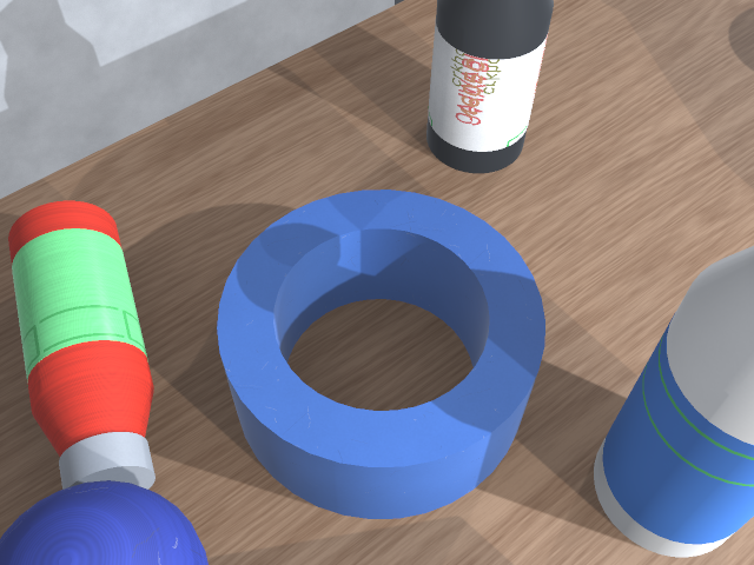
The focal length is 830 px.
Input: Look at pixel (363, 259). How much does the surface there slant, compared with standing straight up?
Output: 0 degrees
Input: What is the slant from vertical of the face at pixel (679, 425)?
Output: 0 degrees
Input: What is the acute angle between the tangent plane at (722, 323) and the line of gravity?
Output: 24 degrees
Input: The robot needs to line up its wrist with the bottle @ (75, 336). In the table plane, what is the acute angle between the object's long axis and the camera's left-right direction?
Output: 70 degrees
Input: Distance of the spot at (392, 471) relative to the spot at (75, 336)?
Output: 0.12 m
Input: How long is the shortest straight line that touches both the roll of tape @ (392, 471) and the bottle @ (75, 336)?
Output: 0.03 m
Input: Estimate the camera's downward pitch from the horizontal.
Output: 55 degrees
